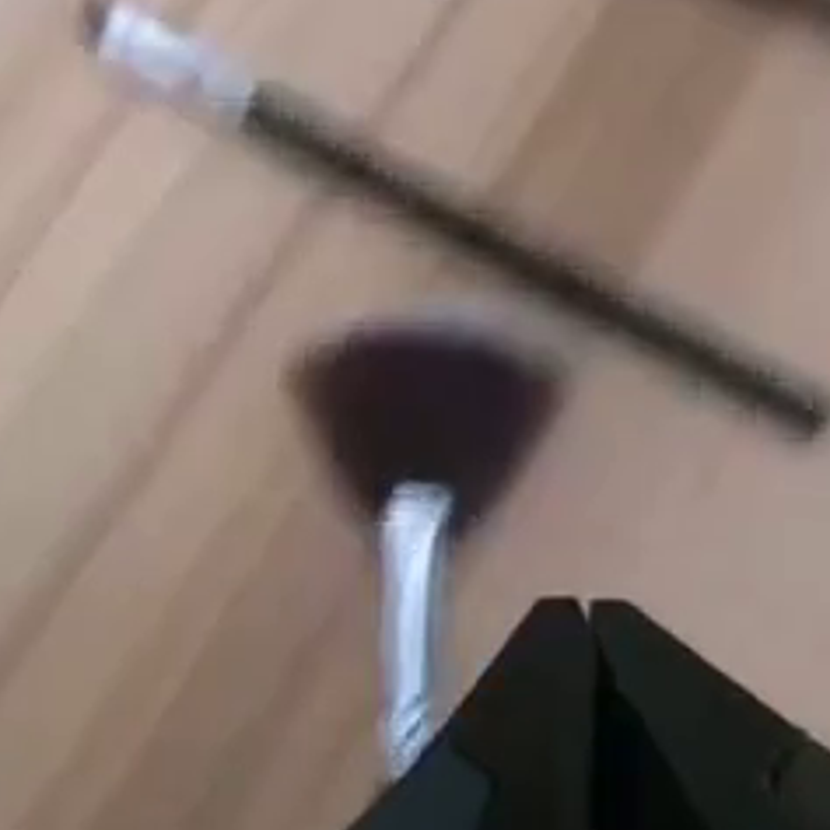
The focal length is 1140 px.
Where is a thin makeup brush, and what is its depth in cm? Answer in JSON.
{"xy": [176, 64], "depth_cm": 18.7}
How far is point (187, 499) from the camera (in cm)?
16.6
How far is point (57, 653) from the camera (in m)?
0.16
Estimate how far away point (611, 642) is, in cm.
9.4
